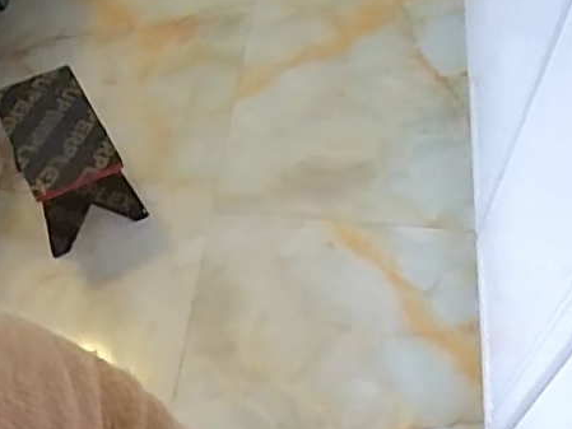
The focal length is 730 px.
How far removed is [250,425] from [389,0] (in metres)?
1.101

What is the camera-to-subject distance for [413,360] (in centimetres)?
122.5

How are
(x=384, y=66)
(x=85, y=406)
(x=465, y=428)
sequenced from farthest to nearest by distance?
(x=384, y=66), (x=465, y=428), (x=85, y=406)

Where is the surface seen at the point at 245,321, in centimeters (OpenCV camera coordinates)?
(-7.2, 18.8, 127.2)

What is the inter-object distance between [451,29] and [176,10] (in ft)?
2.146

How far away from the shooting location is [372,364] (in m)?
1.231

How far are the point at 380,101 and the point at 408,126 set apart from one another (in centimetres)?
9.3

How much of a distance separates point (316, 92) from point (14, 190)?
26.24 inches

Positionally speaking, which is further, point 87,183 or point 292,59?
point 292,59

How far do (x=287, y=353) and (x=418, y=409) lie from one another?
23.6 cm

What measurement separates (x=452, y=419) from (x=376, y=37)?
3.013 ft

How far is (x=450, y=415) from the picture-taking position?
1168 millimetres

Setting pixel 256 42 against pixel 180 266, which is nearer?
pixel 180 266

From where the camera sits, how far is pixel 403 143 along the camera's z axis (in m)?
1.481

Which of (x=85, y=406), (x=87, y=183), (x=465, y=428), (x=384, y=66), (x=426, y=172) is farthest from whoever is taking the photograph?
(x=384, y=66)

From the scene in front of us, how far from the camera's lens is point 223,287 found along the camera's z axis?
130.6cm

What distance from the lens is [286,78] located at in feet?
5.256

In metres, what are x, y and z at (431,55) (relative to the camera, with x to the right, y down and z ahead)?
(0.324, -0.356, 1.632)

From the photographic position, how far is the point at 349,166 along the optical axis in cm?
144.1

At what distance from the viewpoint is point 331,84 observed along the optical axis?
158.0 cm

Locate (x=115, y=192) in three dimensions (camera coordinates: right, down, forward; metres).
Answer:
(-0.317, -0.040, 1.340)

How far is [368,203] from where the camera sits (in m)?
1.425
